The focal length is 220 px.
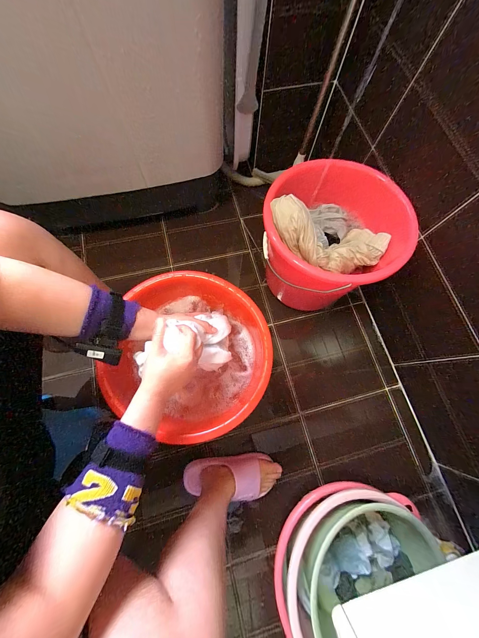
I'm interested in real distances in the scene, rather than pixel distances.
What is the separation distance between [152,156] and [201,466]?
2.889 ft

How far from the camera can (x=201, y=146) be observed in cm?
63.2

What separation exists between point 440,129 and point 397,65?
0.196 meters

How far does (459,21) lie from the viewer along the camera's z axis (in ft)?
1.325

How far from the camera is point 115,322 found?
371mm

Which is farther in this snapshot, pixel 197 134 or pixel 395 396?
pixel 395 396

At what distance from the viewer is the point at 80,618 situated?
208mm

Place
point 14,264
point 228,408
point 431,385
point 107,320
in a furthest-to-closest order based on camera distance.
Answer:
point 431,385
point 228,408
point 107,320
point 14,264

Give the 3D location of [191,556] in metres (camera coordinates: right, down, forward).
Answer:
(-0.072, 0.354, 0.334)

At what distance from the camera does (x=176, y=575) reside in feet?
0.992

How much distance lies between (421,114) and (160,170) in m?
0.683

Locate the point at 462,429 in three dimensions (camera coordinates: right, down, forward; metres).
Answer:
(0.601, 0.300, 0.606)

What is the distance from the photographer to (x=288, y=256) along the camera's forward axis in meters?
0.510

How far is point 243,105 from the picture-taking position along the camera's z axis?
0.676 meters

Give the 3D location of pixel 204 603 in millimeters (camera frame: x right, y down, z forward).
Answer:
(-43, 350, 276)

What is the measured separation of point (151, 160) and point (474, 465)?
1.179 m

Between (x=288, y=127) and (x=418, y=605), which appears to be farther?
(x=288, y=127)

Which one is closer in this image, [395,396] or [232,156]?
[395,396]

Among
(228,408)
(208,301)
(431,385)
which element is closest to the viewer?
(228,408)

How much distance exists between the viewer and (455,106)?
20.21 inches

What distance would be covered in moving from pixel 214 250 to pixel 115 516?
877 millimetres

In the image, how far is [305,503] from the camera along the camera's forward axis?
0.528 meters

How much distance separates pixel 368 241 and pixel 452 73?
0.346m
